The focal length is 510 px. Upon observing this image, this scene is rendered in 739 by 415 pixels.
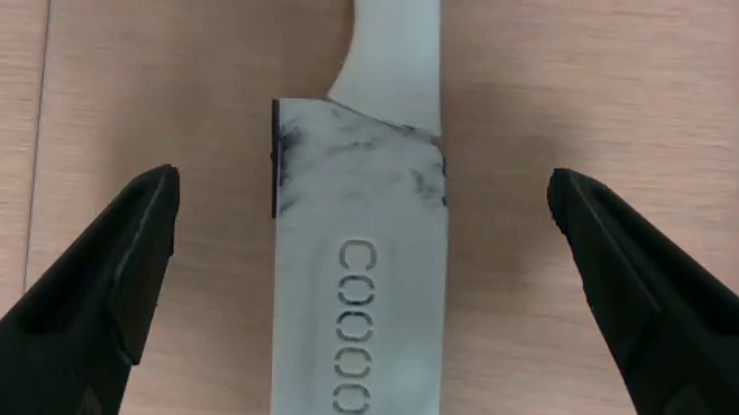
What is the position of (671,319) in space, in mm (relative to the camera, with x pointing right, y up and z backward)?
(47, -18, -85)

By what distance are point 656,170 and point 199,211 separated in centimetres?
13.1

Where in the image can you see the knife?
(357, 289)

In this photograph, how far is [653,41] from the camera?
0.15 meters

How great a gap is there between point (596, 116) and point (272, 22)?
0.312ft

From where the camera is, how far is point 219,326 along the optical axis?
0.481ft

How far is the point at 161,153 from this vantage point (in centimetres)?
14.1

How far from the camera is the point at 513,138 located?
14.7cm

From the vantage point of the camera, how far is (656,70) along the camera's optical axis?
14.8 cm

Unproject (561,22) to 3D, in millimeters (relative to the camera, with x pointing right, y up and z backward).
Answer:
(53, 52, -145)

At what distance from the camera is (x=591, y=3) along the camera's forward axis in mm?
145

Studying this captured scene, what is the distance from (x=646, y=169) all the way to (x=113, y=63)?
15.4cm

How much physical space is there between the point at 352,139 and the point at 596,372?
0.10m

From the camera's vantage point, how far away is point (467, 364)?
151mm

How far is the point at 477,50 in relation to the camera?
0.14 metres
